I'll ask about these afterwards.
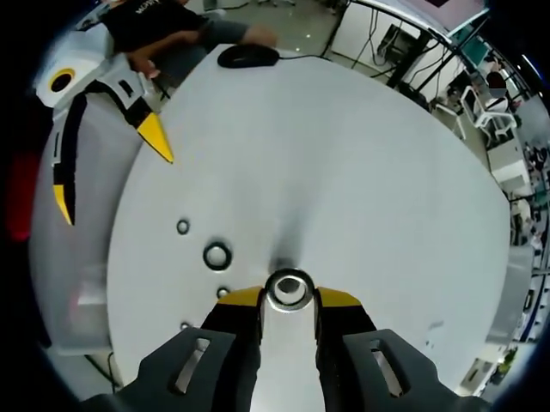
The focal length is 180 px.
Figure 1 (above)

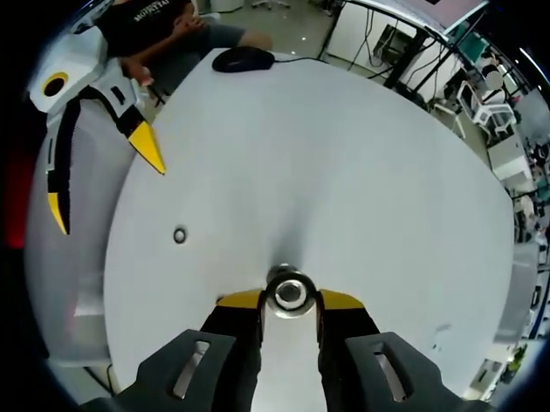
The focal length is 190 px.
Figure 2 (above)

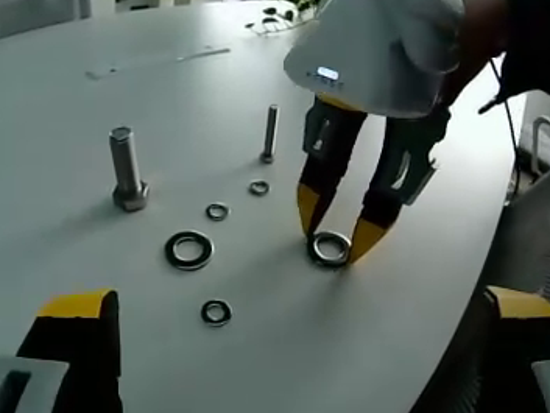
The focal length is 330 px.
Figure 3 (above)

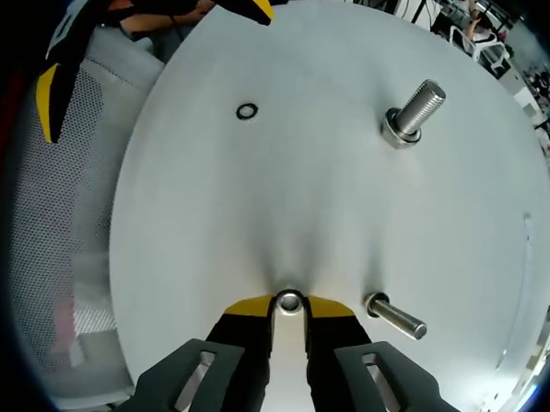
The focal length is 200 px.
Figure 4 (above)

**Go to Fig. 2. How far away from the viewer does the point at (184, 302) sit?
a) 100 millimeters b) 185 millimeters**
b) 185 millimeters

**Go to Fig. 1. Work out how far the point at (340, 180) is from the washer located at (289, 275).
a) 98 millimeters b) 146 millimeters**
b) 146 millimeters

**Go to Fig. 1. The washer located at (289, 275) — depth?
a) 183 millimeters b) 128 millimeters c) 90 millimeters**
b) 128 millimeters

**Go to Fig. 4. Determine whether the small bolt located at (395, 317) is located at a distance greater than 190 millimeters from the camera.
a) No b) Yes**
a) No

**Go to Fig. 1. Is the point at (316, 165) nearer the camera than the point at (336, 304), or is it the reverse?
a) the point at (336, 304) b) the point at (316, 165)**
a) the point at (336, 304)

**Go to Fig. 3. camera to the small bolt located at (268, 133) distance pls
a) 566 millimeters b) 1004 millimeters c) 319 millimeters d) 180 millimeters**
c) 319 millimeters

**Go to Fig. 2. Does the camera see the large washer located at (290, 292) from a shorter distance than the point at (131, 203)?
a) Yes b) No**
a) Yes

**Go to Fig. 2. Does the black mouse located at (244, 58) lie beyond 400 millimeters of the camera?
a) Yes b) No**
b) No

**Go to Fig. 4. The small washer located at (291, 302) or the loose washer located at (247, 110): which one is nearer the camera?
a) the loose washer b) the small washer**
b) the small washer

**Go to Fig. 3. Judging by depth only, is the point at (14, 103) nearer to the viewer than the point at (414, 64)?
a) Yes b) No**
b) No

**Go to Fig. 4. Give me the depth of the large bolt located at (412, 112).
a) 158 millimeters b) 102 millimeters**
b) 102 millimeters

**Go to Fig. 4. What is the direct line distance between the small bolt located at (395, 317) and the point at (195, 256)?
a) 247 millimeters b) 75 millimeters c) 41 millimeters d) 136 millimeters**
d) 136 millimeters

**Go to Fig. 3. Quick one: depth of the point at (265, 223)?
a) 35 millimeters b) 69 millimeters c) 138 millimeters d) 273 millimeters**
d) 273 millimeters

